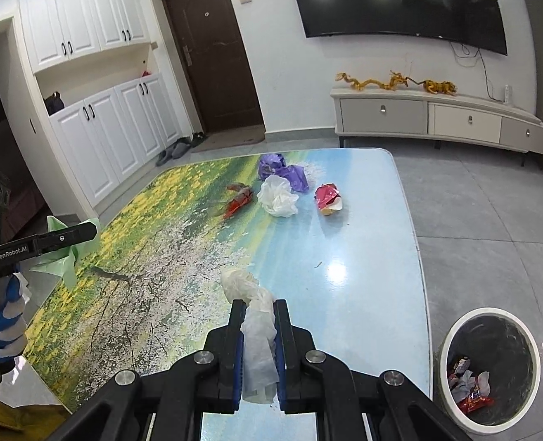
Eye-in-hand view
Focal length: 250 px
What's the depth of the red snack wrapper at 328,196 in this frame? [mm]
335 millimetres

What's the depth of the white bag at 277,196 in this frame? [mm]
359 millimetres

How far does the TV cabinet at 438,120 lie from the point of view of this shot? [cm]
130.1 centimetres

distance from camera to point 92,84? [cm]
166.2 centimetres

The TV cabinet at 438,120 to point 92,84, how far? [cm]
279.0 centimetres

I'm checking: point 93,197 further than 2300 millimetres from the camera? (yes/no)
No

